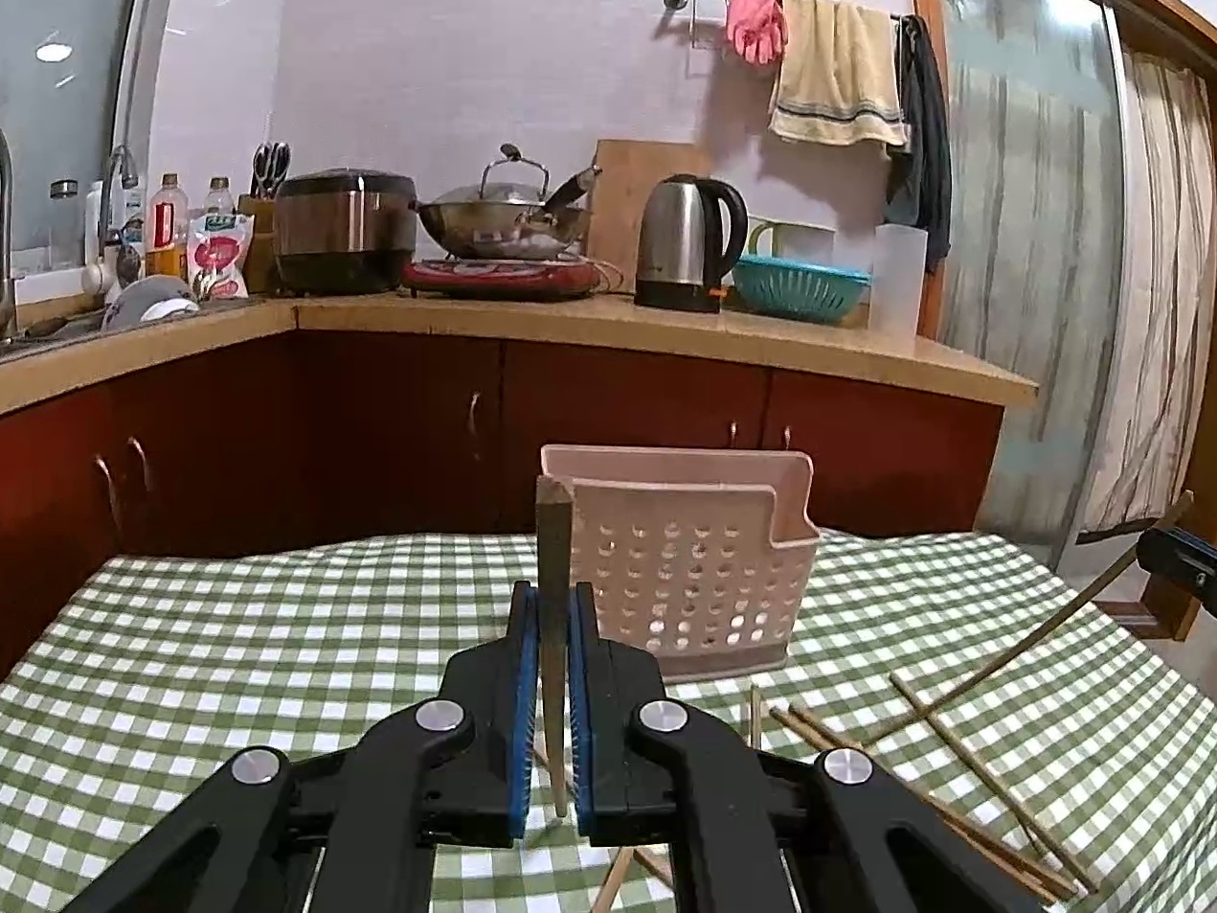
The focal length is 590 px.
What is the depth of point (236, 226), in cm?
100.4
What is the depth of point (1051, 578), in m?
0.486
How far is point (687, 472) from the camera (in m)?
0.392
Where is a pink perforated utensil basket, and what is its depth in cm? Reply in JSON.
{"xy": [694, 548], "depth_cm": 34.7}
